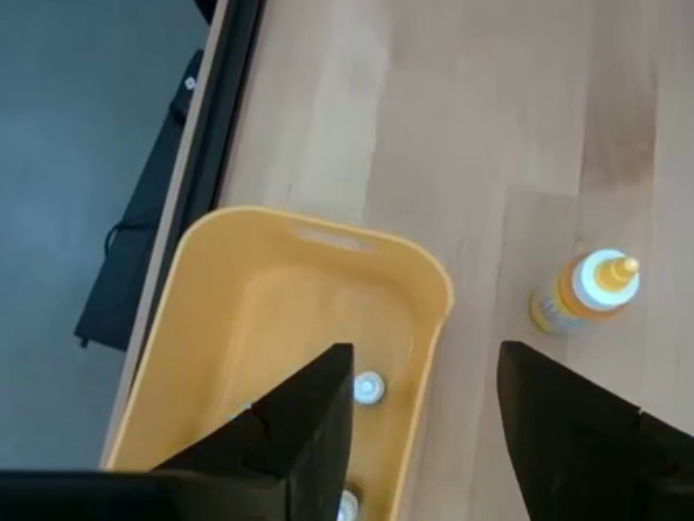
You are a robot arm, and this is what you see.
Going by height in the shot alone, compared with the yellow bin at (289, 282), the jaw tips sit lower.
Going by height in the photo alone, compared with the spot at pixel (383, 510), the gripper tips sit higher.
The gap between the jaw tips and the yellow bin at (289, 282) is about 24 centimetres.
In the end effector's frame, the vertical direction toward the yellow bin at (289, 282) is down.
